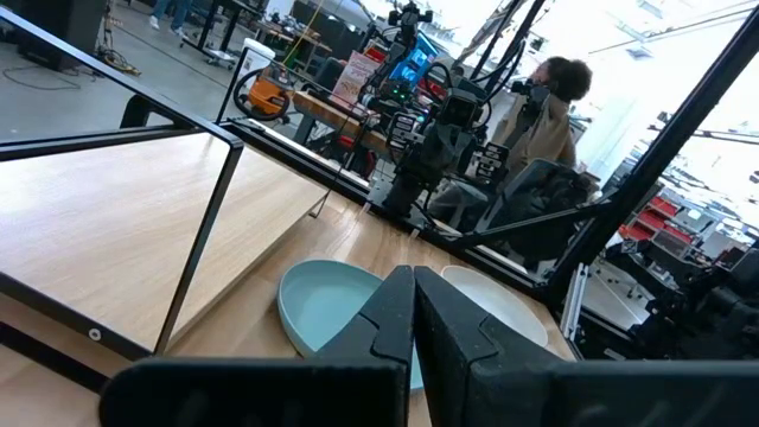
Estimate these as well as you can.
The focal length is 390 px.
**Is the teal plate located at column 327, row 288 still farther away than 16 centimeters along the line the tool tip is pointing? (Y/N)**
Y

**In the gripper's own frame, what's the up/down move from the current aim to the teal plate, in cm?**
down 17.8 centimeters

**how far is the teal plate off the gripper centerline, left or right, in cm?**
left 7.5 centimeters

